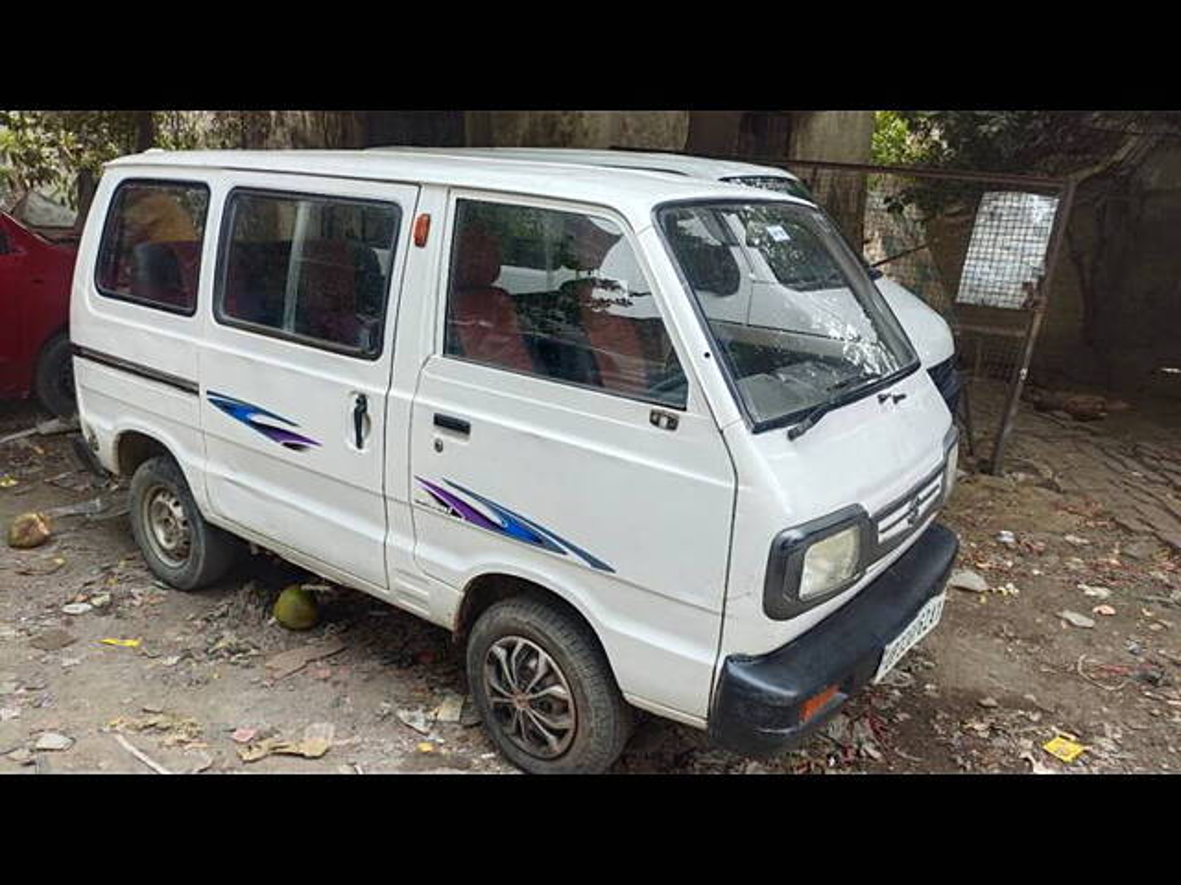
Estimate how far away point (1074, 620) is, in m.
4.23
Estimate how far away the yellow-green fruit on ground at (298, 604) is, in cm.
393.9
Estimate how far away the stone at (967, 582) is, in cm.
452.0
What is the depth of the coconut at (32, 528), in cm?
466.0
